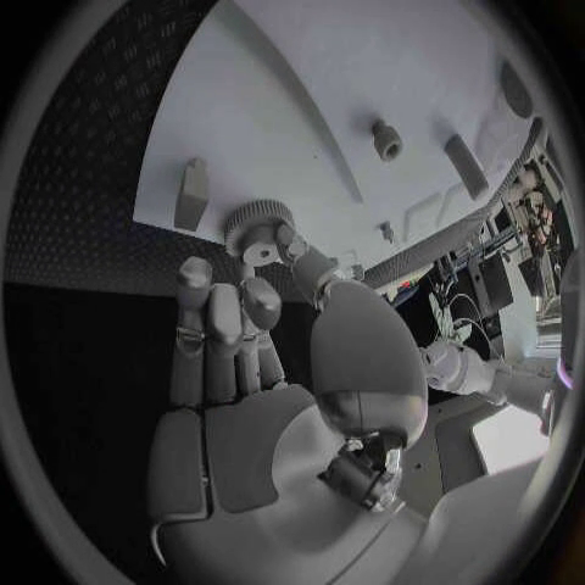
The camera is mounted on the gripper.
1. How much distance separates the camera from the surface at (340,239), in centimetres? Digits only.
19.3
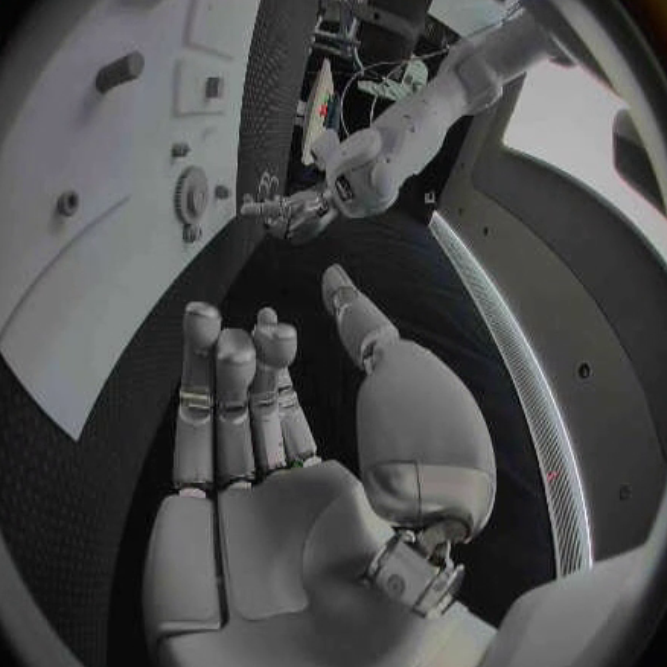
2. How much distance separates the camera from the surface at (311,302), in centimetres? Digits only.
109.8
